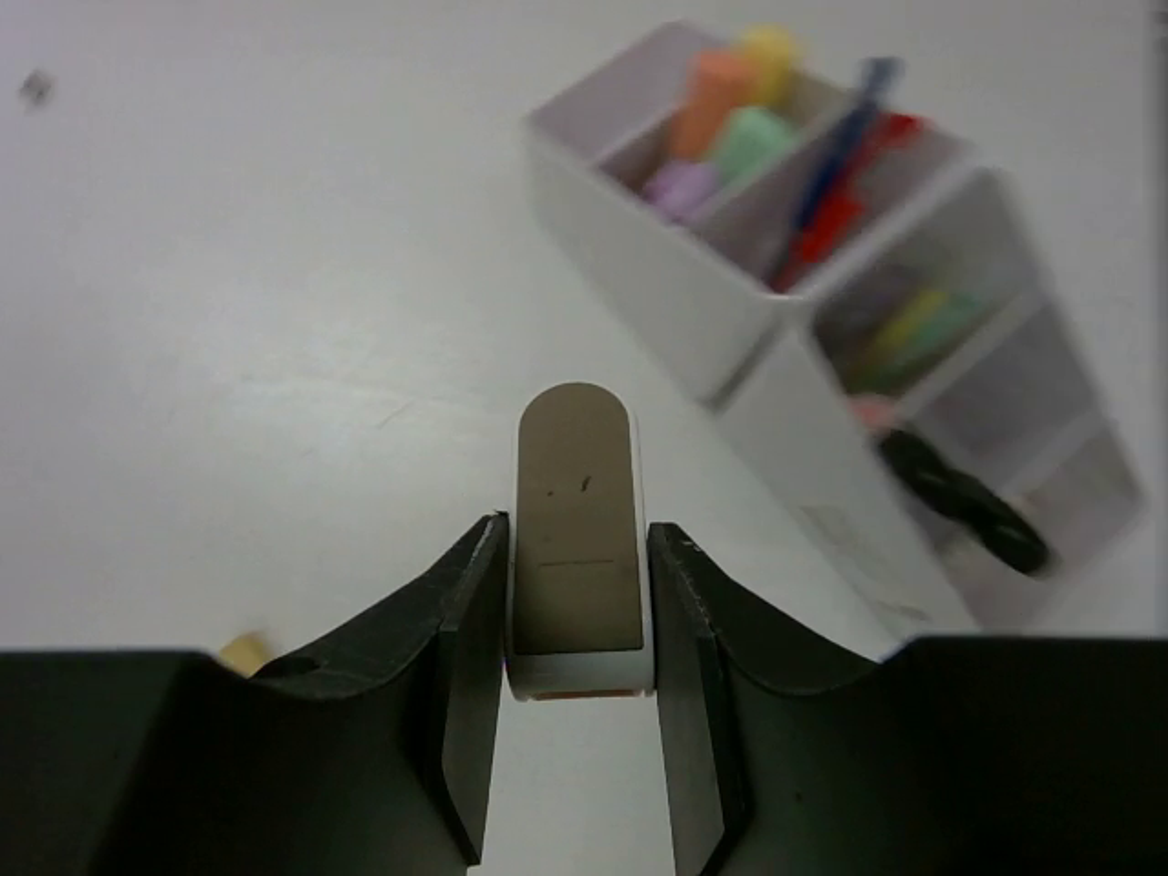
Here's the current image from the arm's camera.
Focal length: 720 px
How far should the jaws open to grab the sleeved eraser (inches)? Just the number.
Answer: 1.0
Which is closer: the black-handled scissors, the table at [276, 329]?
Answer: black-handled scissors
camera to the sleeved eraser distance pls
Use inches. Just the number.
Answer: 5.6
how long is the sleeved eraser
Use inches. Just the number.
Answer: 2.5
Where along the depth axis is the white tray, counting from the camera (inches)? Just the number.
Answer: 10.4
